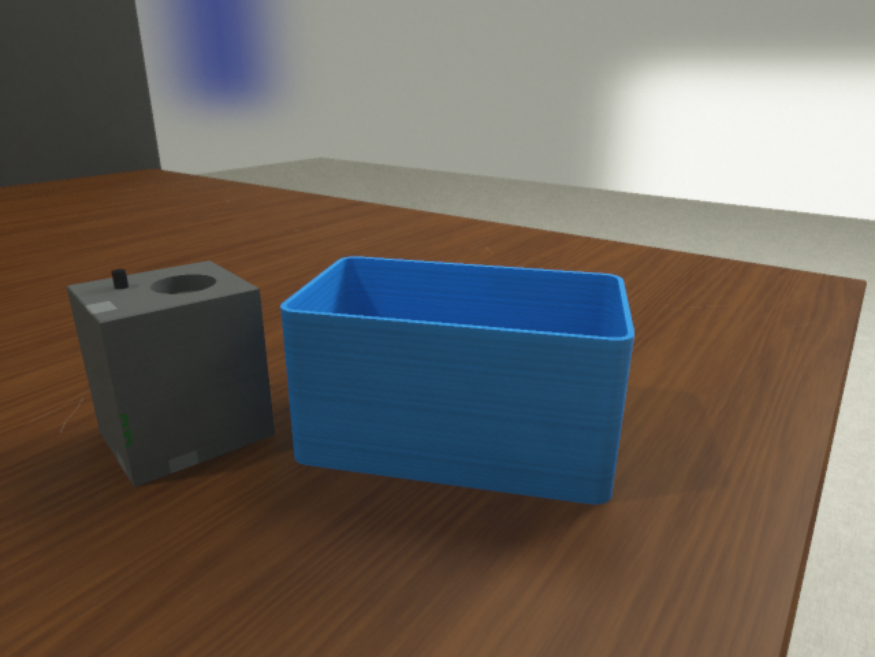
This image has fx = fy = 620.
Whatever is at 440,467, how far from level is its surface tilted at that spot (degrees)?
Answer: 90°
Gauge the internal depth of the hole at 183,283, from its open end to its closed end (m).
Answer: 0.008 m
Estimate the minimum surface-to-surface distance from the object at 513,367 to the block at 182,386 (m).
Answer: 0.015 m
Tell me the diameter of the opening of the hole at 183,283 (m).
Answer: 0.027 m
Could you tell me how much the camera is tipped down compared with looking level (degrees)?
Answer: 22°
